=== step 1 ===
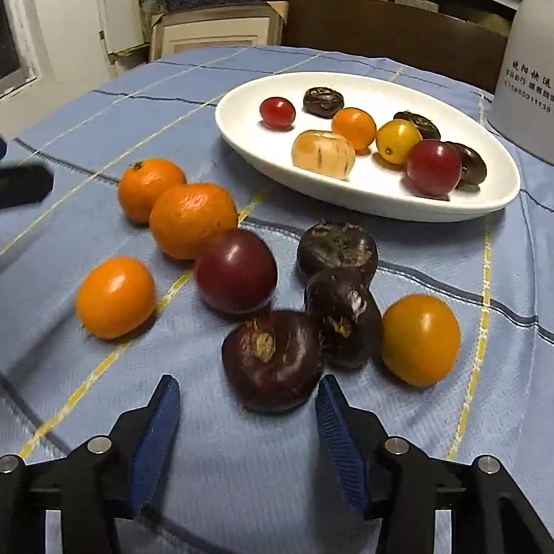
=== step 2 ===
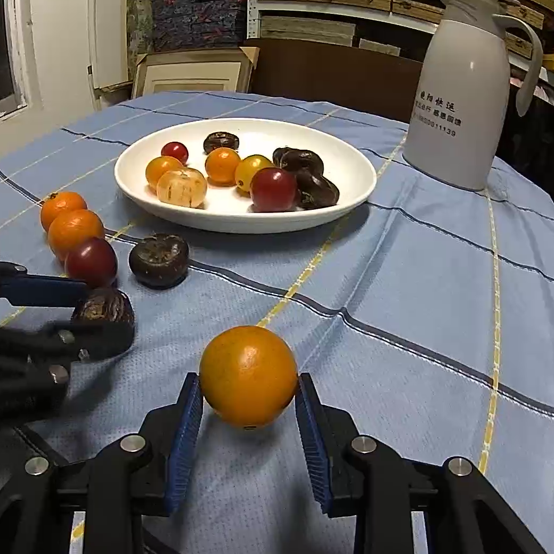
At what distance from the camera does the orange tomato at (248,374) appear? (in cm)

Approx. 10.2 centimeters

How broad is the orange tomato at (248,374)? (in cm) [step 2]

Approx. 3.4 centimeters

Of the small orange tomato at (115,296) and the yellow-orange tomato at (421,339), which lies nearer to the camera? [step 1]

The yellow-orange tomato

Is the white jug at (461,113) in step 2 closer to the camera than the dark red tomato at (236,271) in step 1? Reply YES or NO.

NO

